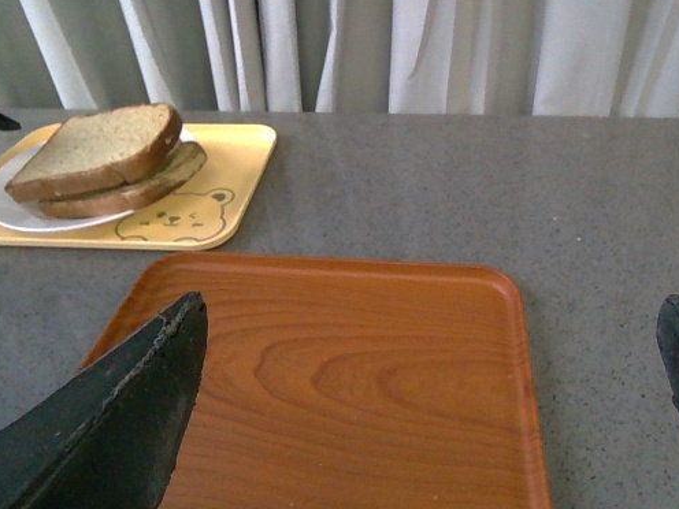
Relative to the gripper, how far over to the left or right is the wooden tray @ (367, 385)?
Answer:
Probably 22 mm left.
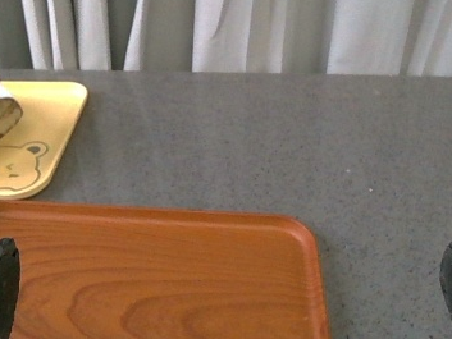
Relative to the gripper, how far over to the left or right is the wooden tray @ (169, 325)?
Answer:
Probably 22 mm left.
